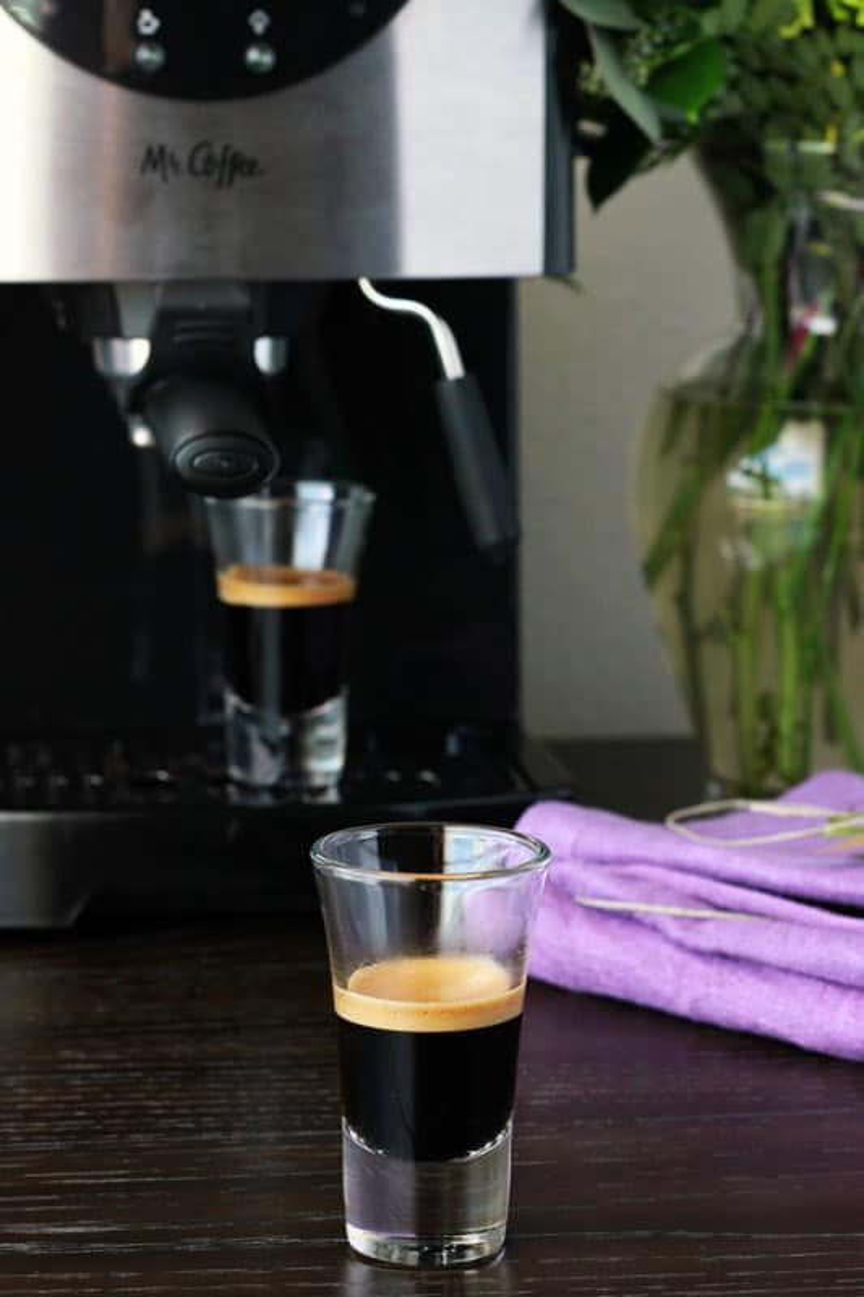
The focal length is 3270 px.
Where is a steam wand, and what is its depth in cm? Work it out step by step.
Position in the image: (466, 432)
Opposite edges: (368, 279), (508, 548)
Size in the image = sqrt((508 - 368)**2 + (548 - 279)**2) = 303 px
Real size ~ 8.7 cm
Depth = focal length * real size / size in the image = 3270 * 8.7 / 303 = 93.9 cm
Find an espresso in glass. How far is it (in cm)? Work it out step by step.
Position in the image: (428, 1054)
Opposite edges: (415, 1160), (441, 955)
Size in the image = sqrt((441 - 415)**2 + (1160 - 955)**2) = 207 px
Real size ~ 4.5 cm
Depth = focal length * real size / size in the image = 3270 * 4.5 / 207 = 71.1 cm
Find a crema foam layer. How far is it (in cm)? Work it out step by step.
Position in the image: (430, 994)
Opposite edges: (333, 996), (524, 991)
Size in the image = sqrt((524 - 333)**2 + (996 - 991)**2) = 191 px
Real size ~ 4.2 cm
Depth = focal length * real size / size in the image = 3270 * 4.2 / 191 = 71.9 cm
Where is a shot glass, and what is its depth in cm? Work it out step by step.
Position in the image: (428, 1028)
Opposite edges: (425, 1265), (428, 824)
Size in the image = sqrt((428 - 425)**2 + (1265 - 824)**2) = 441 px
Real size ~ 9.6 cm
Depth = focal length * real size / size in the image = 3270 * 9.6 / 441 = 71.2 cm
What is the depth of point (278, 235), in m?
0.926
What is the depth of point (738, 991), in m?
0.849
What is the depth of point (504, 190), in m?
0.939
